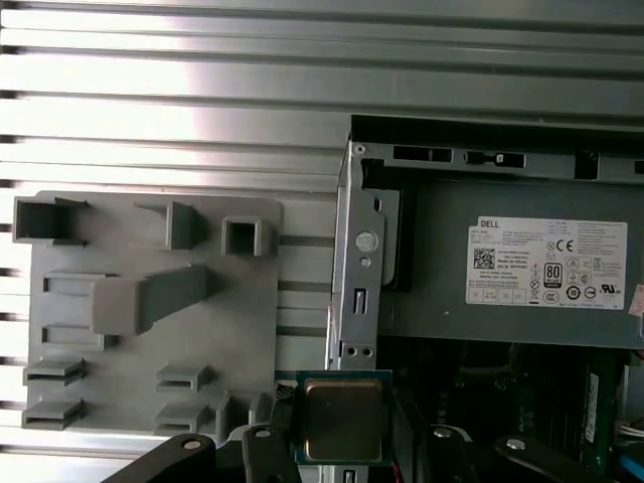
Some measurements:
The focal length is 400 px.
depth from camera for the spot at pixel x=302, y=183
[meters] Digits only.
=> 0.351
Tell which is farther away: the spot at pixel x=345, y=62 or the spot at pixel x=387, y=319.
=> spot at pixel x=345, y=62
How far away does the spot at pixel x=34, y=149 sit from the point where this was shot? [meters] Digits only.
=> 0.354
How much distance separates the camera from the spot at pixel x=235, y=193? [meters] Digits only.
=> 0.351
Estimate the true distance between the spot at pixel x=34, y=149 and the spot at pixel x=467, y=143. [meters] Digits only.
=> 0.370
